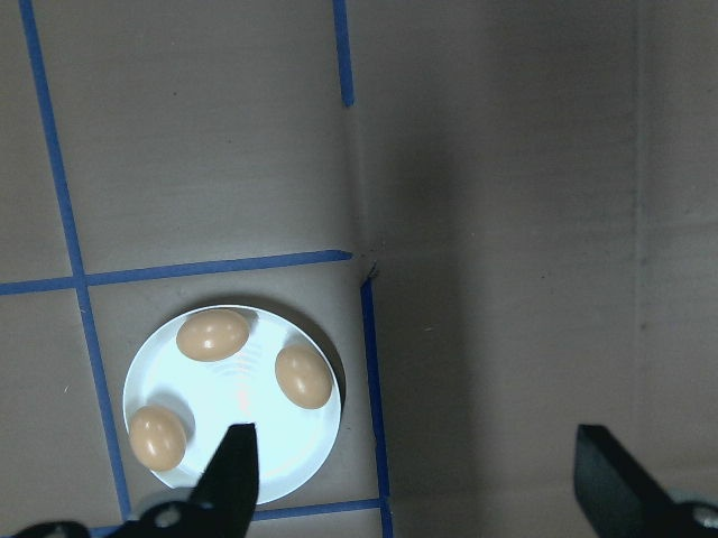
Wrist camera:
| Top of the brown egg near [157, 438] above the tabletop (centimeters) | 4 |
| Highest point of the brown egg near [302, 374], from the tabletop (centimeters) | 4 |
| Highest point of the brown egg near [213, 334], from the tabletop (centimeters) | 4 |
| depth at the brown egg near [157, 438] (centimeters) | 42 |
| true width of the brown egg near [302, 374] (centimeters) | 5 |
